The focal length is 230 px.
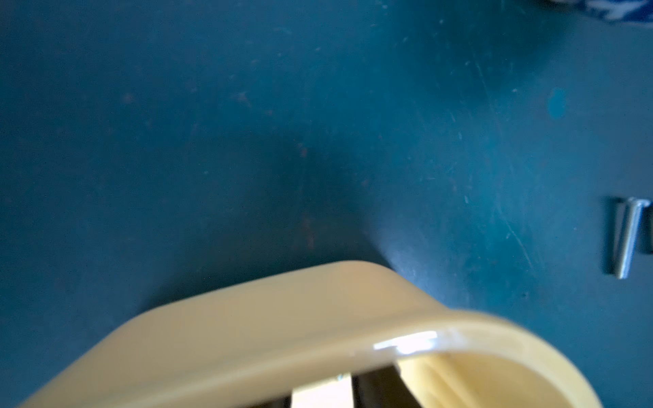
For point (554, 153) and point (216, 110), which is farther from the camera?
point (554, 153)

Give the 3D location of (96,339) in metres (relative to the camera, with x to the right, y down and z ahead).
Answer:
(-0.090, 0.053, 0.090)

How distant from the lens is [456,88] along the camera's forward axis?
10.2cm

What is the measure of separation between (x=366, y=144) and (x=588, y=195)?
0.402 feet

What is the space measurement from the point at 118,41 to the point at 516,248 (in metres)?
0.190

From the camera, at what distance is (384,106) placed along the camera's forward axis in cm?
9.8

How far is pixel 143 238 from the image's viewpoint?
0.089 meters

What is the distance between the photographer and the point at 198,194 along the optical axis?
0.090 m

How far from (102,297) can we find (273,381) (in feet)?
0.307

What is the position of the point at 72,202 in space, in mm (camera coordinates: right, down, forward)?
(-93, 2, 84)

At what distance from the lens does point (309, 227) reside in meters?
0.098

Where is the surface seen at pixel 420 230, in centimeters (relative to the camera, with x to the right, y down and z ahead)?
(4.5, 1.4, 10.6)

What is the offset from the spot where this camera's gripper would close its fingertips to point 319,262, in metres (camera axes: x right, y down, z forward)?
(-0.002, -0.024, 0.005)

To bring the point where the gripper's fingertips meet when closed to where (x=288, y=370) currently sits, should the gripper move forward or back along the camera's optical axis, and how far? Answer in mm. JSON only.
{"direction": "back", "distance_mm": 57}

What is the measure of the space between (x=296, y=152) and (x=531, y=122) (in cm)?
11.3

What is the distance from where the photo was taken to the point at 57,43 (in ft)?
0.258

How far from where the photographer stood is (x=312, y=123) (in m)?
0.094

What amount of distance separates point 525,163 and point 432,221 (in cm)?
5.4

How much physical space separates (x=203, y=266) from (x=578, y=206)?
18.5 centimetres

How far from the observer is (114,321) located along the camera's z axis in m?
0.091

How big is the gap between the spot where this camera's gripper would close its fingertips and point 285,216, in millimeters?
46

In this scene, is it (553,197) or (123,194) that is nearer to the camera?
(123,194)

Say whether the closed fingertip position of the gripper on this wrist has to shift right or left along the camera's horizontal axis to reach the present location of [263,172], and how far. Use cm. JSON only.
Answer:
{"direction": "left", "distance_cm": 2.4}

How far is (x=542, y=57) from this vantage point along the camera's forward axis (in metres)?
0.106
